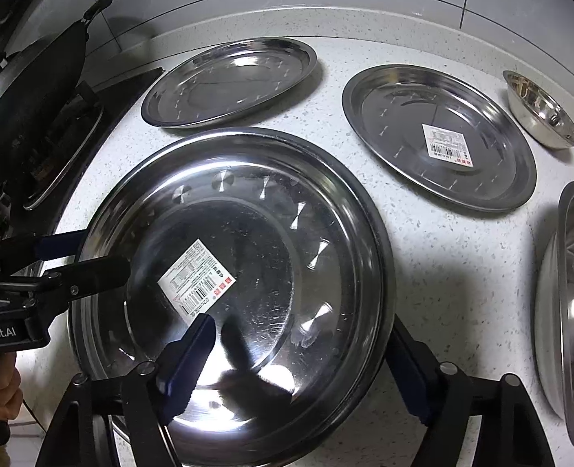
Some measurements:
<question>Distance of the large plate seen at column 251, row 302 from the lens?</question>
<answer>12.5 centimeters</answer>
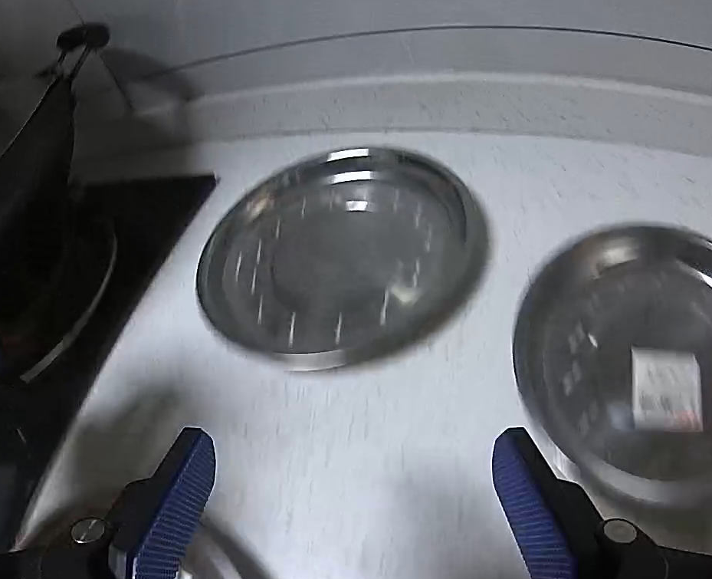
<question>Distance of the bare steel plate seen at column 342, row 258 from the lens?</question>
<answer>31.1 centimeters</answer>
